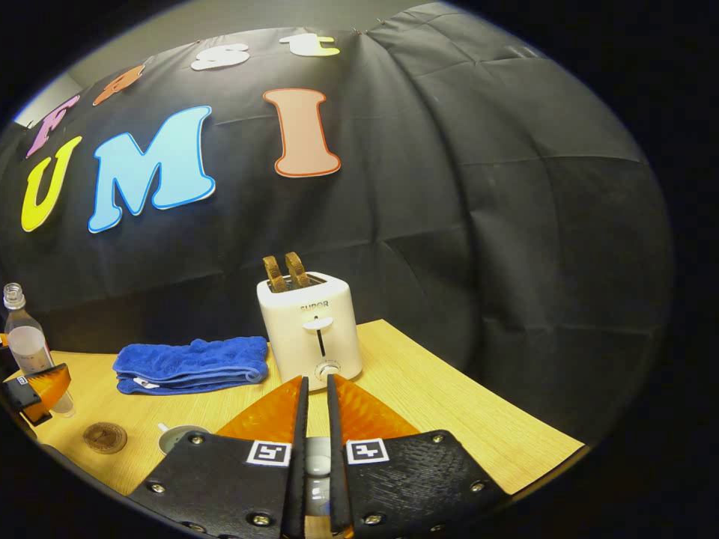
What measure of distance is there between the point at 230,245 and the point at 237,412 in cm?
35.2

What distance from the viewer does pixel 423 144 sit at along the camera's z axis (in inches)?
19.76

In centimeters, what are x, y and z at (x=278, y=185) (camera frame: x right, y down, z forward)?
(-16.5, -20.8, 46.4)

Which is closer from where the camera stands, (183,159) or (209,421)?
(209,421)

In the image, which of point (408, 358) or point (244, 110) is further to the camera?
point (244, 110)

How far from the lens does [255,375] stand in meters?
0.31

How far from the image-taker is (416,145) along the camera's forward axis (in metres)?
0.51

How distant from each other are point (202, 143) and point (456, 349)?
79.3cm

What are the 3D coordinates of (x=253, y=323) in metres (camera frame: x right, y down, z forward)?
(-0.223, 0.133, 0.463)

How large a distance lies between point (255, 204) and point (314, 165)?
0.17m

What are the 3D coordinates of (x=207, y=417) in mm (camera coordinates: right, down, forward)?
(-190, 227, 212)

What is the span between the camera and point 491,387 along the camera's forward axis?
1.417 feet

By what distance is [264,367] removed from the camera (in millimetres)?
333

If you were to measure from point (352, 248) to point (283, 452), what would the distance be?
50.4 cm

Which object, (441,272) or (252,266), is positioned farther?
(441,272)

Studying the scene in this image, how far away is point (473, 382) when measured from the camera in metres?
0.26

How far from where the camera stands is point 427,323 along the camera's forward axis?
1.810 feet

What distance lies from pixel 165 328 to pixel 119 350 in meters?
0.18

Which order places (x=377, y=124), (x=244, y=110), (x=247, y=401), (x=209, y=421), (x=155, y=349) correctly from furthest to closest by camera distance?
(x=377, y=124)
(x=244, y=110)
(x=155, y=349)
(x=247, y=401)
(x=209, y=421)

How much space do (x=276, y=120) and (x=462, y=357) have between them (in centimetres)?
77.4

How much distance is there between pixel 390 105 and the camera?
52.2cm

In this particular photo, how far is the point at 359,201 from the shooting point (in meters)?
0.55

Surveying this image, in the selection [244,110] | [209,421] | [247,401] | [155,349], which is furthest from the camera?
[244,110]
